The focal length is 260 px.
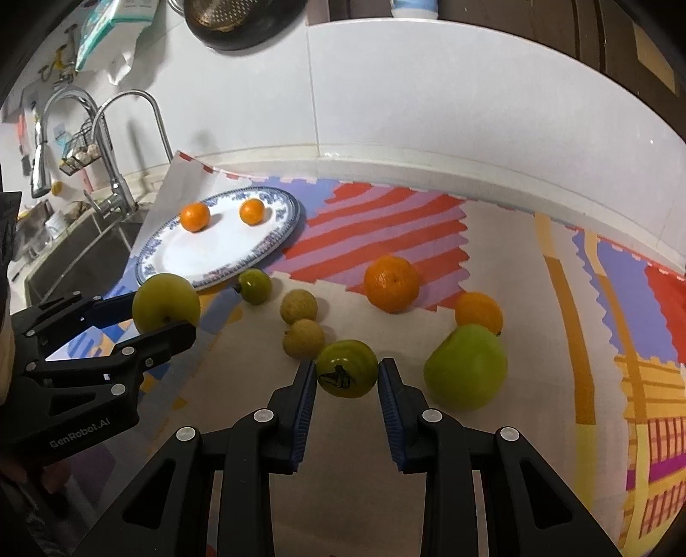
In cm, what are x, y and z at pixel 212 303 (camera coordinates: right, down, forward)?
(-12.2, 0.8, 21.6)

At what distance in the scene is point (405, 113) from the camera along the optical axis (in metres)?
0.268

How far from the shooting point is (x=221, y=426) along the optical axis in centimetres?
14.1

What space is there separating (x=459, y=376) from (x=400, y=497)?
0.075 metres

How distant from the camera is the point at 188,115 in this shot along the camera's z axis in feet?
1.118

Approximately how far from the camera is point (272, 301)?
21.5 centimetres

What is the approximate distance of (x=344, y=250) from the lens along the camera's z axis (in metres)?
0.257

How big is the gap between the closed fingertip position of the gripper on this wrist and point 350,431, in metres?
0.045

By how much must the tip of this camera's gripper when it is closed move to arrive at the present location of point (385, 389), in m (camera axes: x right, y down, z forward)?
(0.014, 0.000, -0.033)

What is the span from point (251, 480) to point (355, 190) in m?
0.347

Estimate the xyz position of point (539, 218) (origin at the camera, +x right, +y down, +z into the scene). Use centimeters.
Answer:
(25.3, -10.1, 27.1)

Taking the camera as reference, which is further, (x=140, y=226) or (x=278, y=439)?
(x=140, y=226)

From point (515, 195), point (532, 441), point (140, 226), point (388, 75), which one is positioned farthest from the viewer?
point (140, 226)

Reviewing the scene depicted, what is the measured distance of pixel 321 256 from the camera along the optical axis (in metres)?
0.252

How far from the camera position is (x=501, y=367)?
0.389ft

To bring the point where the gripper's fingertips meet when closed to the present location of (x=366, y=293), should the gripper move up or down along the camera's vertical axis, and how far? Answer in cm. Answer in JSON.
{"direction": "up", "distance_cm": 3.8}

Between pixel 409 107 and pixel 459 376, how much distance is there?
307mm

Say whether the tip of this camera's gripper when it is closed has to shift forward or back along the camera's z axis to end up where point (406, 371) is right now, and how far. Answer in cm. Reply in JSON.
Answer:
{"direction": "forward", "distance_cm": 3.7}

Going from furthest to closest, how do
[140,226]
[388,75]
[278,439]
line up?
[140,226] → [388,75] → [278,439]

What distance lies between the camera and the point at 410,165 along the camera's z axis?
309mm

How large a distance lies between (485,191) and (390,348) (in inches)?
9.93

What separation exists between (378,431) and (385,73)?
36.2 centimetres

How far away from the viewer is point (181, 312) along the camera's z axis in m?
0.139

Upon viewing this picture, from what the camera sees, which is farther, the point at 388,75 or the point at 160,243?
the point at 160,243

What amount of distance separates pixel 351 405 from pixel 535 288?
20.2 centimetres

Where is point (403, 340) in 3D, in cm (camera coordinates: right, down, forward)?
(4.0, 3.3, 18.3)
